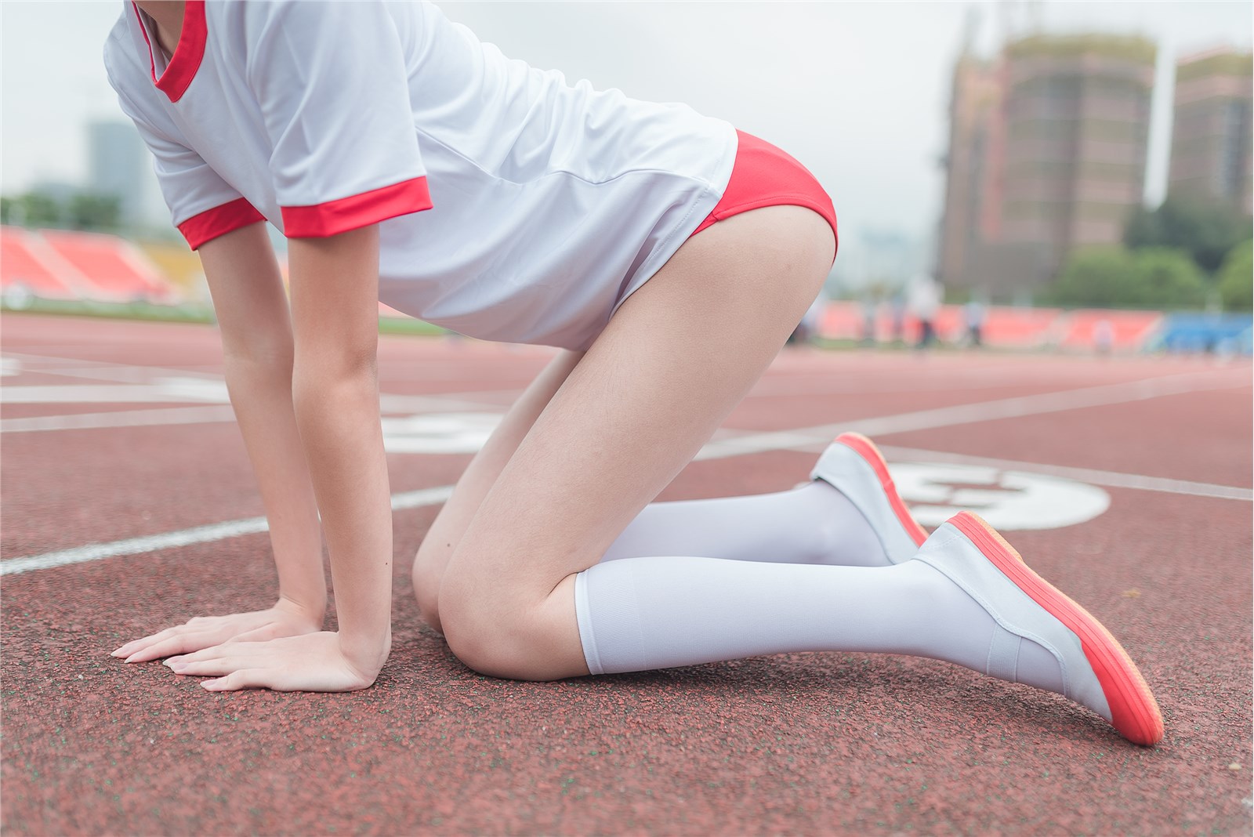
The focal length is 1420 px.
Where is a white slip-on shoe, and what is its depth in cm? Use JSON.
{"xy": [1042, 627], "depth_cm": 102.2}
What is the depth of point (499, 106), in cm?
105.0
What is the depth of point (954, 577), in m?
1.059
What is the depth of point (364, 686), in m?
1.031
